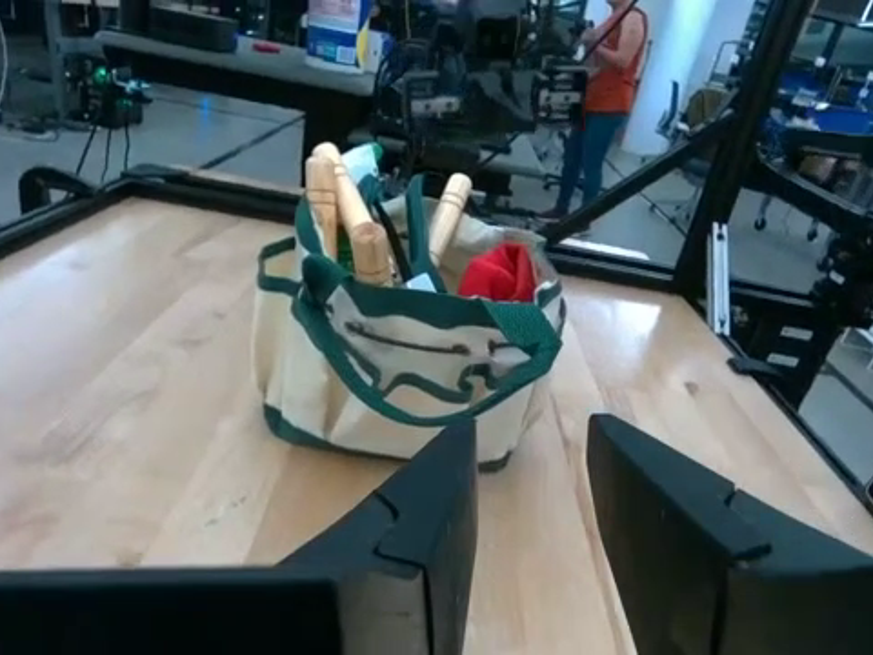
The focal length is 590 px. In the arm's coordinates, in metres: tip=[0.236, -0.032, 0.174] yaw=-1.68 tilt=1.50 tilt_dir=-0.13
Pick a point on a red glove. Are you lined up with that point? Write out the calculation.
Red glove: at (497, 273)
Spot straight below the gripper: below the image
Offset right in the image ≈ 0.013 m
Offset up in the image ≈ 0.231 m
Image right, in the arm's axes = (cos(yaw), sin(yaw)) = (cos(-1.68), sin(-1.68)) = (-0.109, -0.994)
Image up, in the arm's axes = (-sin(yaw), cos(yaw)) = (0.994, -0.109)
Move = offset right × image right + offset up × image up = 0.013 × (-0.109, -0.994) + 0.231 × (0.994, -0.109) = (0.228, -0.038) m
New position = tip + move = (0.236, -0.032) + (0.228, -0.038) = (0.464, -0.070) m
Distance to move = √(0.228² + (-0.038)²) = 0.231 m
Lined up (within 0.02 m)? 0.231 ≥ 0.02, so no
